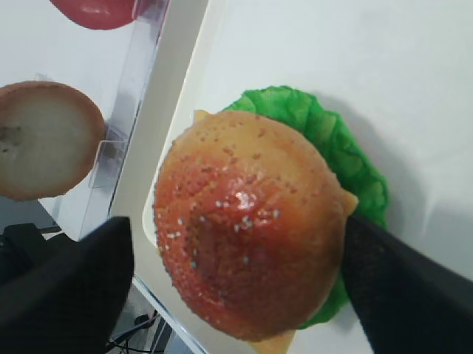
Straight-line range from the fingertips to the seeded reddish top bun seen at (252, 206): 1.2 cm.
